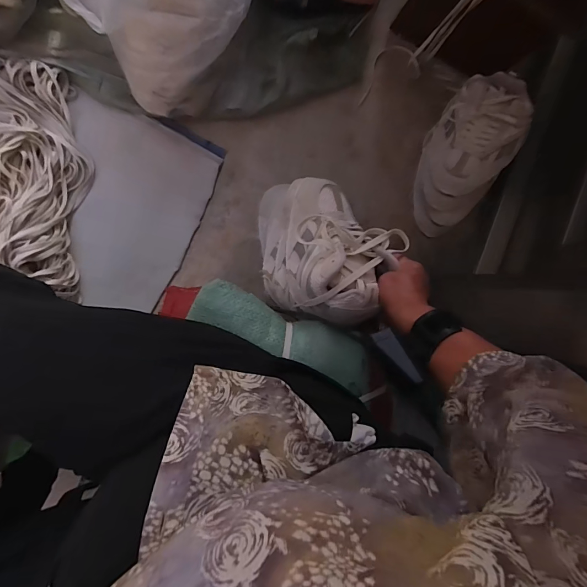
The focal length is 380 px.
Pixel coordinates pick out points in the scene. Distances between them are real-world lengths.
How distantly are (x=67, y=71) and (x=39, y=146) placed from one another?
159 mm

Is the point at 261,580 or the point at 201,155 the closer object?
the point at 261,580

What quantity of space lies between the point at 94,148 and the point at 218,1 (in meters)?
0.331

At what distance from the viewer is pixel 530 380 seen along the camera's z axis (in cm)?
31.0

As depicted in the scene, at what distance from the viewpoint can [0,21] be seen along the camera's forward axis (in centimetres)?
65.6

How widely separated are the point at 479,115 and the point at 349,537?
0.756 metres

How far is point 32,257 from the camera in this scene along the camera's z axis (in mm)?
626

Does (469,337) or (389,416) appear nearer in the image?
(469,337)

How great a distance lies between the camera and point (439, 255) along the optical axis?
2.945 ft

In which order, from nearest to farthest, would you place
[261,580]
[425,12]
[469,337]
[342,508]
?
1. [261,580]
2. [342,508]
3. [469,337]
4. [425,12]

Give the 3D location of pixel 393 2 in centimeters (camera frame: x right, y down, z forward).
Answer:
(21.3, -62.2, 81.6)

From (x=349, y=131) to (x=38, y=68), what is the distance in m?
0.577

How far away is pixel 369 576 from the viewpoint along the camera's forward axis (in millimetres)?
142

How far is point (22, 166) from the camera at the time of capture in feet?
2.106

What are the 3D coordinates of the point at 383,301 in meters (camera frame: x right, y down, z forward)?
(0.109, 0.010, 0.460)

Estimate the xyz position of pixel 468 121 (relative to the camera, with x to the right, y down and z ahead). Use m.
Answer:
(0.327, -0.322, 0.713)

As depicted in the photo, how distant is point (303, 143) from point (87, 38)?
0.455 metres

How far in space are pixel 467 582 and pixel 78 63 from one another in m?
0.926

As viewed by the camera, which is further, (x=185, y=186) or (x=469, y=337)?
(x=185, y=186)

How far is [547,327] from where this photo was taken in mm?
688

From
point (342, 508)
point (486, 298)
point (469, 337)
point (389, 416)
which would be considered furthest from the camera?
point (486, 298)

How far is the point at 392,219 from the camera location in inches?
32.10

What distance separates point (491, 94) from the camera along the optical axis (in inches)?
27.07
